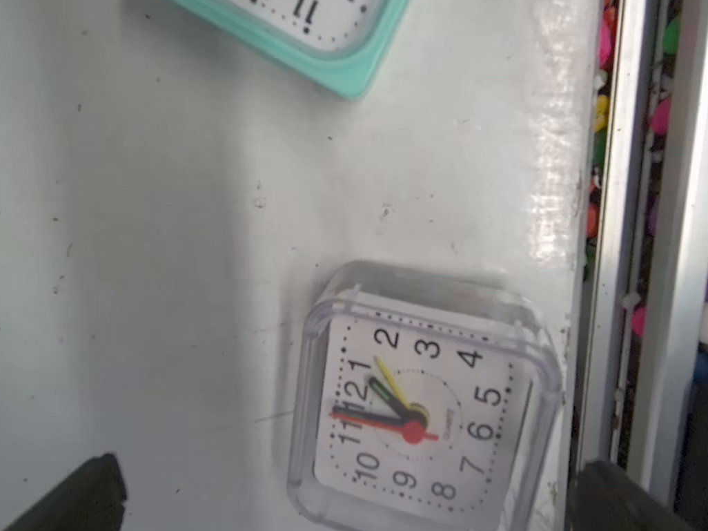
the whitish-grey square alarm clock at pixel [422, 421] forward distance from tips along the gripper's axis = 0.027m
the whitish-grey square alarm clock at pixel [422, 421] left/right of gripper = right
